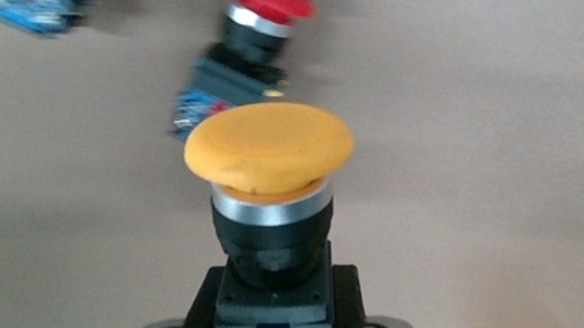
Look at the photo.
The yellow button located at (268, 148) won't move. To reach it, does the red button located at (278, 2) go up or down in the image?
A: down B: up
Answer: A
How does the yellow button located at (268, 148) compare with the red button located at (278, 2) in distance from the camera? Pick farther or closer.
A: farther B: closer
Answer: B
Quick check: is the yellow button located at (268, 148) less than 0.02 meters wide?
A: No B: Yes
Answer: A
